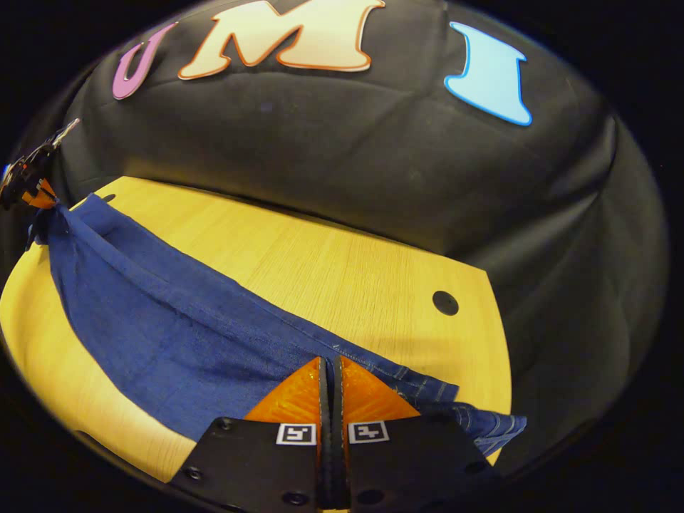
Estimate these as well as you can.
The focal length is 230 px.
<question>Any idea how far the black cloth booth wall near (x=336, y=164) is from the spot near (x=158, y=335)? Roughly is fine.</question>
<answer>385 millimeters</answer>
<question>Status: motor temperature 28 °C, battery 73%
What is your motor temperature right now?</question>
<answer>My motor temperature is 28 °C.</answer>
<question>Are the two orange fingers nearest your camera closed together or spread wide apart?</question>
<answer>Closed together</answer>
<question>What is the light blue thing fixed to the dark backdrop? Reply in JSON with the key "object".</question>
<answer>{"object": "letter I"}</answer>
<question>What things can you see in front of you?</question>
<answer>I can see a blue cloth on a wooden table, a black fabric backdrop with colourful letters, my orange-fingered gripper and another gripper at the left.</answer>
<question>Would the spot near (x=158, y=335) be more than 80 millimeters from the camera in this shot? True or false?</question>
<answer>True</answer>
